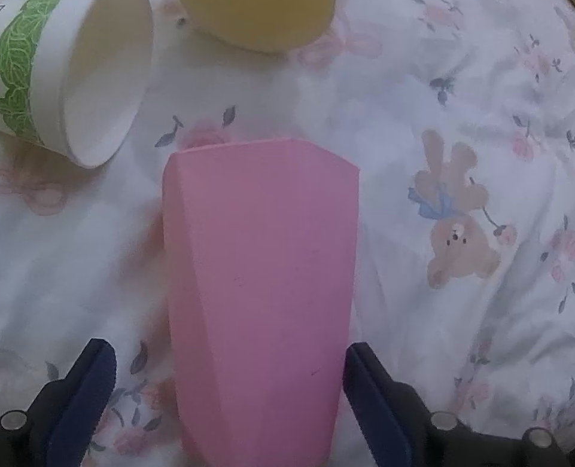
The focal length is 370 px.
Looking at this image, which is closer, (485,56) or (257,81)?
(257,81)

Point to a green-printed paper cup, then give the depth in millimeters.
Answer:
(45, 69), 83 millimeters

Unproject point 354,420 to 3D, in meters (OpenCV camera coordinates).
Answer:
(0.029, 0.073, 0.132)

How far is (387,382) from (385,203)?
0.09 metres

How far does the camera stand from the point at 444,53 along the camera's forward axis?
0.634 feet

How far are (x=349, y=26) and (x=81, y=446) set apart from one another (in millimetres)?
212

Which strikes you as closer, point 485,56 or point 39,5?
point 39,5

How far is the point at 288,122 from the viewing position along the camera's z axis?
0.526 feet

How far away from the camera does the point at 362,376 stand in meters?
0.10

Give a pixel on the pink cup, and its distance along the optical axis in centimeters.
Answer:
(260, 309), 9.4 centimeters

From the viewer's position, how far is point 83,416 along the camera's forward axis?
0.07 metres

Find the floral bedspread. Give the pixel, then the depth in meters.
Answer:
(493, 105), 0.196 meters

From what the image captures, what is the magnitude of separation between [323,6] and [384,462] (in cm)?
16.0

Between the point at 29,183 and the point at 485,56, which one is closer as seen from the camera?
the point at 29,183

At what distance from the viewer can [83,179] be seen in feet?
0.44

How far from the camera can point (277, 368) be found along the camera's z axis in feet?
0.31

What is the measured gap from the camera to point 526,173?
0.19 m

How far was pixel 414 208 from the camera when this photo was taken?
164mm

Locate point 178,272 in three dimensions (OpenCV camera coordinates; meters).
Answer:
(-0.030, 0.011, 0.099)

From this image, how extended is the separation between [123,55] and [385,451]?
0.549 feet
